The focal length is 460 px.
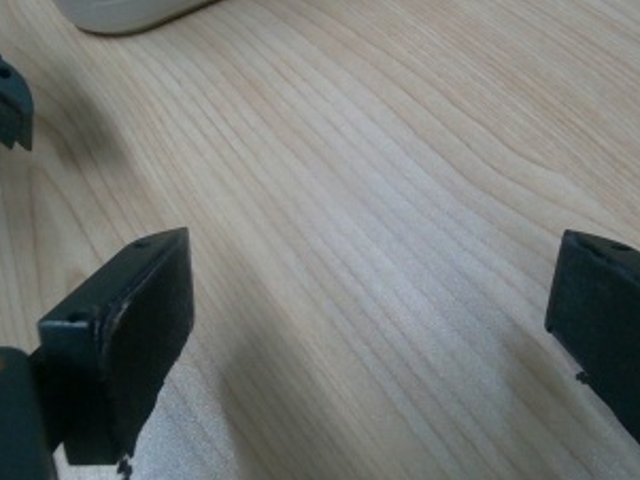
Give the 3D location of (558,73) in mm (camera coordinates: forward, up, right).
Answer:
(156, 57, 82)

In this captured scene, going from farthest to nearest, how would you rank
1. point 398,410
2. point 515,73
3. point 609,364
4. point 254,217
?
point 515,73 → point 254,217 → point 398,410 → point 609,364

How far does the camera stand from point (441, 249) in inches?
4.86

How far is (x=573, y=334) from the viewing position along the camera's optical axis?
0.084 meters

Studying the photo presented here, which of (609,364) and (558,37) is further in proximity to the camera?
(558,37)

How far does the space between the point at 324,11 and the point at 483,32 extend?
64mm

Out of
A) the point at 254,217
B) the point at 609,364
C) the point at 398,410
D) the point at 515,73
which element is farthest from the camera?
the point at 515,73

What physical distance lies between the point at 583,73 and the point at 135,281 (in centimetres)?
15.9

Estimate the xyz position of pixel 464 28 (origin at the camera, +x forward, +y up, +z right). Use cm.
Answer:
(17.4, 8.1, 5.5)

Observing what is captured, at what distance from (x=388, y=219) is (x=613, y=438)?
0.072 metres

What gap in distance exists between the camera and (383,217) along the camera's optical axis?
130 mm

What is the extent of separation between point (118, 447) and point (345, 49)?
0.501 ft

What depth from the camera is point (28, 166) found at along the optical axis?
153 millimetres

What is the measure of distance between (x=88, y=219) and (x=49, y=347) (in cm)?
9.0

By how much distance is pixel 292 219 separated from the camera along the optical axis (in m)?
0.133

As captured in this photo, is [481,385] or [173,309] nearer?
[173,309]

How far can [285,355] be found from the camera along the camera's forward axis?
11.1 cm

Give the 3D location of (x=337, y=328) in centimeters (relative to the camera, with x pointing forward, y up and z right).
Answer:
(11.4, -2.2, 0.4)

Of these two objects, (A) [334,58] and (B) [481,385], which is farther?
(A) [334,58]

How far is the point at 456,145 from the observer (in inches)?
5.61

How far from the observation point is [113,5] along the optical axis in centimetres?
17.6

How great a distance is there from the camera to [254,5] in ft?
0.636

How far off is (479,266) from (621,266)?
1.85 inches
